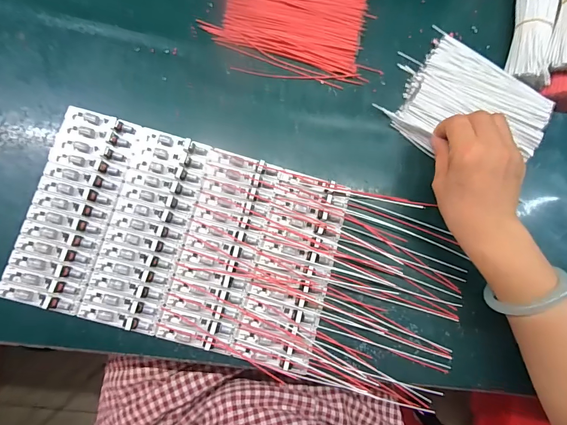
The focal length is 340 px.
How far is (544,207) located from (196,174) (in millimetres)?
379

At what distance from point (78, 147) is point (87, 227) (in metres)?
0.08

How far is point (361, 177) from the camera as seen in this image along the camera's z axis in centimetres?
37.3

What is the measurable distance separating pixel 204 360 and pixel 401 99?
1.132ft

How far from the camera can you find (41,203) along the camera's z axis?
0.34 m

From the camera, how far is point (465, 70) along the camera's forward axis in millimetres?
373

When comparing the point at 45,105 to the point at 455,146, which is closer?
the point at 455,146

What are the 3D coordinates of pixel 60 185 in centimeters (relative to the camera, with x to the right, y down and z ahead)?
(-21.8, -2.6, 33.7)

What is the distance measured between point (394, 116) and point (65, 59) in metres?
0.35

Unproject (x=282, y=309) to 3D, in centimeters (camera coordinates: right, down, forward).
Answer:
(-0.1, 9.7, 34.1)

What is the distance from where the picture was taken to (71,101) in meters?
0.35

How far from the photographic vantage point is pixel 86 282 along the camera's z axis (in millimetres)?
330

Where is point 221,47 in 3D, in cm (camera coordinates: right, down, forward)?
(-6.7, -17.9, 37.6)

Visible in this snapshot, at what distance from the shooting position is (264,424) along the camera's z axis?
14.35 inches

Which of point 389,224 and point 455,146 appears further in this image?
point 389,224

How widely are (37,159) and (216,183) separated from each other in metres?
0.18

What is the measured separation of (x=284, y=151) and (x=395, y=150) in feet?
0.40

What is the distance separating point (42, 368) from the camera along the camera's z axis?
40.17 inches

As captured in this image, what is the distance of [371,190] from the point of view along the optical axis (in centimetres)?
37.0

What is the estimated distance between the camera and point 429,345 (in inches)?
13.81

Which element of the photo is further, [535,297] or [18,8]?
[18,8]
